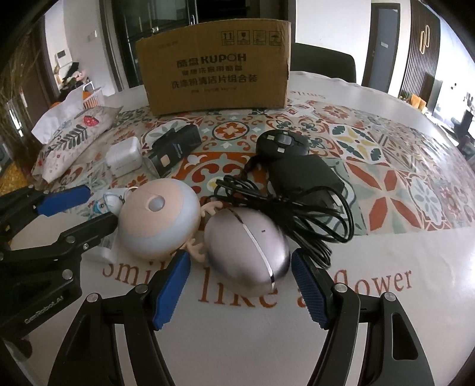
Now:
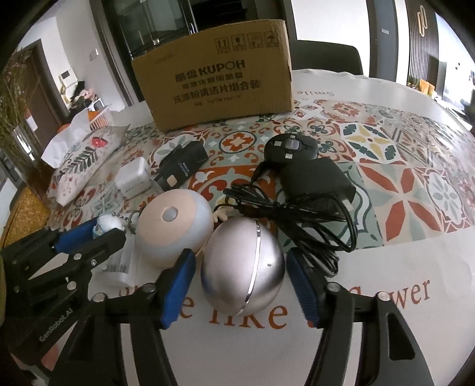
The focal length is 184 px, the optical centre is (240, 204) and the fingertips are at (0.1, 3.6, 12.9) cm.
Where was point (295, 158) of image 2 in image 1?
[287, 152]
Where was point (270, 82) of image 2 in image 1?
[268, 79]
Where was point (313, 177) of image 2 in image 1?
[305, 172]
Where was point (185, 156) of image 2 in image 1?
[179, 138]
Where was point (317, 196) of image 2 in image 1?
[309, 191]
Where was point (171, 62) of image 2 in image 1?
[175, 48]
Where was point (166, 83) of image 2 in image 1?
[167, 68]
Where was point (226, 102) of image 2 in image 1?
[222, 92]
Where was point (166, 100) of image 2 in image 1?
[164, 85]
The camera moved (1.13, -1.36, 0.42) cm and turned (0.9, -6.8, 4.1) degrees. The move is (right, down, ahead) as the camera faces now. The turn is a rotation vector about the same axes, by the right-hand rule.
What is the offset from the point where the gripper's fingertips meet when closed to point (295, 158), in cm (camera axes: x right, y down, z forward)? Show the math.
In image 1: (287, 152)
Lens distortion: too large to triangulate
Depth: about 15.5 cm
Right of the camera: about 5.0 cm
Down from the camera: about -4.1 cm
From the fingertips = (right, down, depth) - fingertips = (5.0, -4.1, 15.5) - (0.1, 3.6, 12.9) = (4.9, -7.7, 2.6) cm
Between the fingers? no
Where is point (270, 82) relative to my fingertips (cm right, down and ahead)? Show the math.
In image 1: (268, 79)
Lens distortion: too large to triangulate
Depth: about 21.4 cm
Right of the camera: about 4.3 cm
Down from the camera: about -17.1 cm
From the fingertips = (right, down, depth) - fingertips = (4.3, -17.1, 21.4) - (0.1, 3.6, 12.9) = (4.2, -20.7, 8.5) cm
Between the fingers? no
